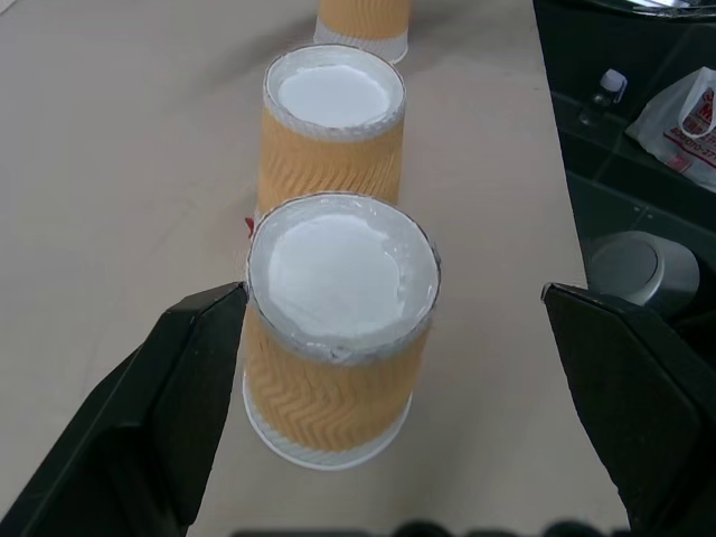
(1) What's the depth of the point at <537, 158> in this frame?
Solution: 274 millimeters
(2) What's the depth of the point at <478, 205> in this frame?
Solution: 246 millimeters
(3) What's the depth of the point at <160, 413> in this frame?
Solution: 61 millimeters
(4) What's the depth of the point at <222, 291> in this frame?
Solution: 100 millimeters
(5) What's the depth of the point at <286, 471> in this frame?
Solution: 157 millimeters
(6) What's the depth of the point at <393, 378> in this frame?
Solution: 120 millimeters
